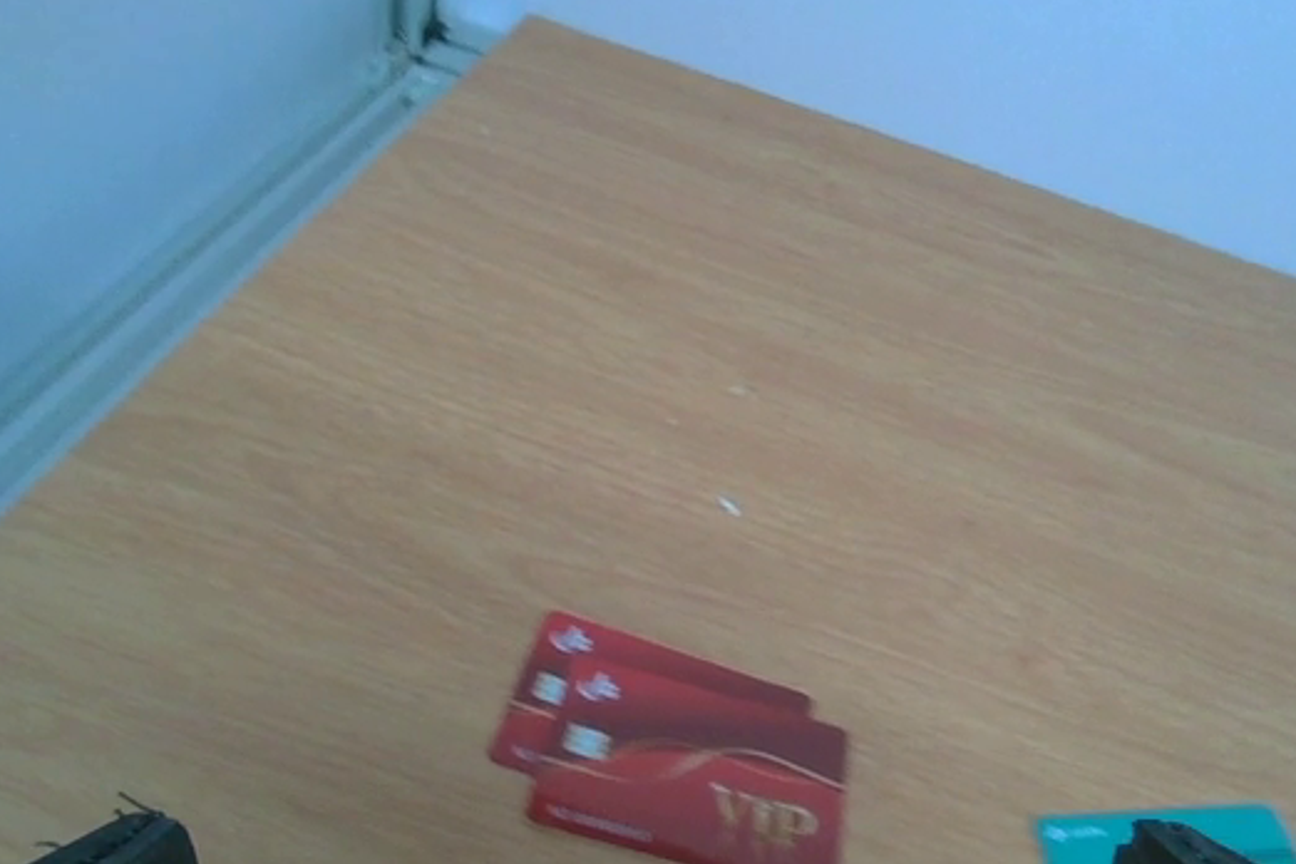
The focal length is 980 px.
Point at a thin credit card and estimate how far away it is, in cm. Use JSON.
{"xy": [674, 770], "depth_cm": 27.0}
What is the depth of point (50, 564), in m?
0.274
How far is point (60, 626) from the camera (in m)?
0.262
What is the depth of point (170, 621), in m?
0.270
